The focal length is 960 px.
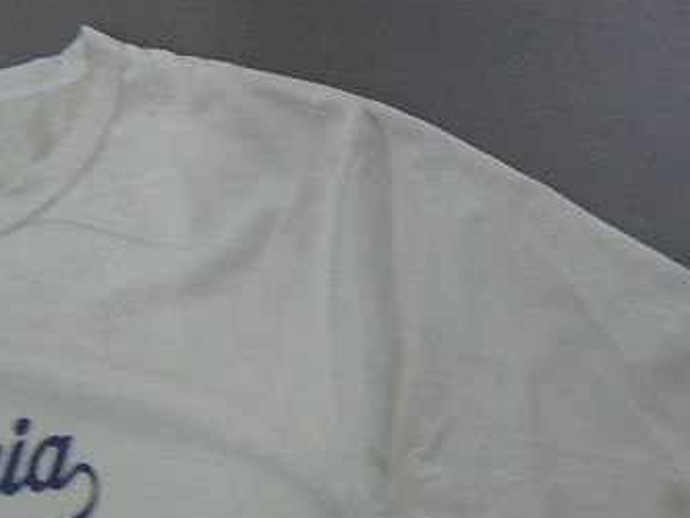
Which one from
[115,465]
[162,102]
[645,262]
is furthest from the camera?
[162,102]

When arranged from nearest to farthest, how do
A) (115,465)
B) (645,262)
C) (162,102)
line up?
(645,262)
(115,465)
(162,102)

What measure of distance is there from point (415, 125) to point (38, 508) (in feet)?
0.681

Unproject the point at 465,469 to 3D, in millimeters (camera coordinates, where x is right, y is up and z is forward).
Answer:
(43, -75, 340)

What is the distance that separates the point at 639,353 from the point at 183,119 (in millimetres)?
207

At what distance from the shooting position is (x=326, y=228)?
37.7 cm

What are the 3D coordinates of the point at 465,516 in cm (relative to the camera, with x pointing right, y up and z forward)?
(4.2, -9.0, 33.5)

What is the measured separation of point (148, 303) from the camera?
386 mm

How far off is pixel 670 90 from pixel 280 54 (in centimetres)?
15.9

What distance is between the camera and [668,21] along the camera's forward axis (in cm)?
36.7

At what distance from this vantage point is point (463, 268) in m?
0.360

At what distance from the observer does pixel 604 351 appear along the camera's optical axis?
339 mm

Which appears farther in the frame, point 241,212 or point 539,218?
point 241,212

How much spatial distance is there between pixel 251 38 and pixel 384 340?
145mm

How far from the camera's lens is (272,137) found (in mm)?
393

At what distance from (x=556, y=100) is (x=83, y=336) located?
0.209m

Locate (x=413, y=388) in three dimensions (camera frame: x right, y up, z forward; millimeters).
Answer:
(25, -48, 352)

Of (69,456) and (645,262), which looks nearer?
(645,262)

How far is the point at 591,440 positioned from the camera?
1.090 ft

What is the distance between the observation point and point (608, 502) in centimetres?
32.5

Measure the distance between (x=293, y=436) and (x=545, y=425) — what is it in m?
0.093

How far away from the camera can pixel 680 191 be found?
34.8cm

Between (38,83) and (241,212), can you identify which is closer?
(241,212)
